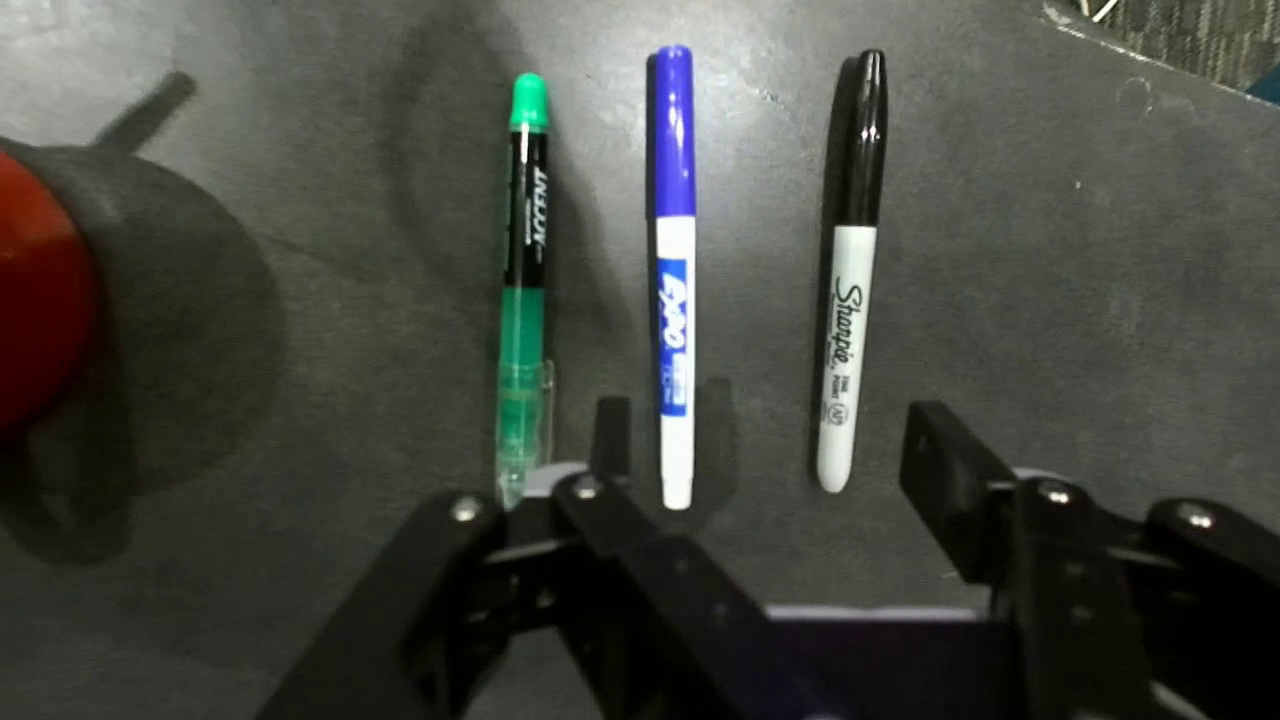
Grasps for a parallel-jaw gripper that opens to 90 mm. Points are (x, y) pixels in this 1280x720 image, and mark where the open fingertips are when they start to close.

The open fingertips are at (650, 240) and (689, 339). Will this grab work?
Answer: No

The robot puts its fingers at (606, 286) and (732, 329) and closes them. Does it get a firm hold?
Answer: Yes

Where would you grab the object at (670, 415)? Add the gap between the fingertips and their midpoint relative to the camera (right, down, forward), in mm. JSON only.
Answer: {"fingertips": [[617, 292], [721, 289]], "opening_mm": 32, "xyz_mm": [8, -21, 218]}

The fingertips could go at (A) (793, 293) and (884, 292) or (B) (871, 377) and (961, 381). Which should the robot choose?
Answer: A

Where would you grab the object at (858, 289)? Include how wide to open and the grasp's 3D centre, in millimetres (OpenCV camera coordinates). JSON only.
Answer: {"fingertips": [[790, 279], [887, 282]], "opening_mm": 33, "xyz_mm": [62, -25, 229]}

